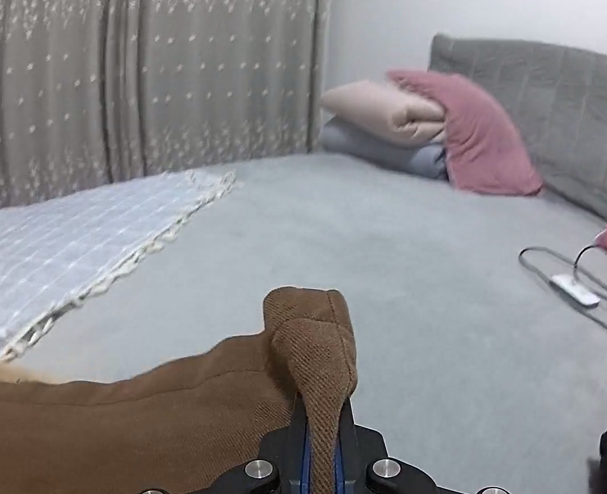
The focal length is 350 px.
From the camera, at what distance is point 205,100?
1.815 meters

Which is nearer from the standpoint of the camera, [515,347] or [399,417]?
[399,417]

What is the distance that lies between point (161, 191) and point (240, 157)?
127.5 cm

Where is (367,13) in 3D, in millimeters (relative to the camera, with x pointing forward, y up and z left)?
(1772, 1441, -352)

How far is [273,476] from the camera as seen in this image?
6.9cm

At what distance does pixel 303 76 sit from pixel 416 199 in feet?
5.116

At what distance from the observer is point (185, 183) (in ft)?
2.996

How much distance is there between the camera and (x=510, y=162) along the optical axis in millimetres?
1033

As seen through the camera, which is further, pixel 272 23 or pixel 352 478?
pixel 272 23

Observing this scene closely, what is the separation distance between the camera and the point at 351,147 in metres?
1.276

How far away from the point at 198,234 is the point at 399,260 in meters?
0.346

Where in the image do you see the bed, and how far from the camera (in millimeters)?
(409, 263), 536 millimeters

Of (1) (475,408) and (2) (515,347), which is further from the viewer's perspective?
(2) (515,347)

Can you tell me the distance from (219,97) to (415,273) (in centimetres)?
174.5

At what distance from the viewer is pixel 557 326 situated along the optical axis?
39.0 cm

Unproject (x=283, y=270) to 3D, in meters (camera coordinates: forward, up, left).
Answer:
(0.500, -0.033, 0.029)

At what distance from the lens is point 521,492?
0.601 ft

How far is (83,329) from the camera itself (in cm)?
35.9
